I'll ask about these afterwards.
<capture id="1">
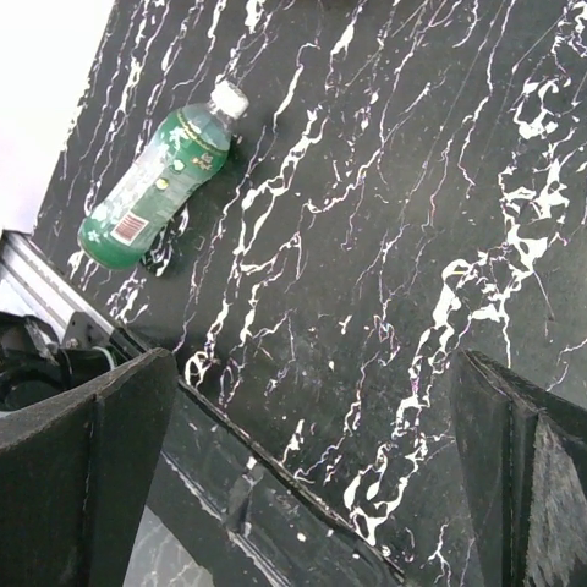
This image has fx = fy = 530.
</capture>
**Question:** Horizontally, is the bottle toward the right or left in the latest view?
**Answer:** left

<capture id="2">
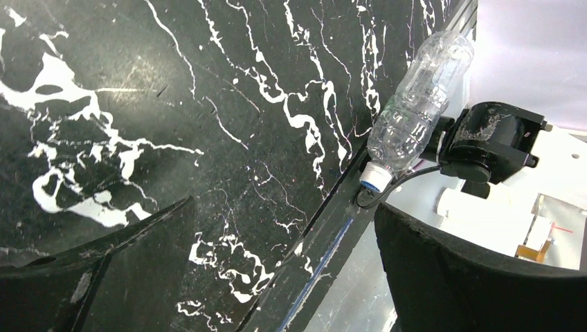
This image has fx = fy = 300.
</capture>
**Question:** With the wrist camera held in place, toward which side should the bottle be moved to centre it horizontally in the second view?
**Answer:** left

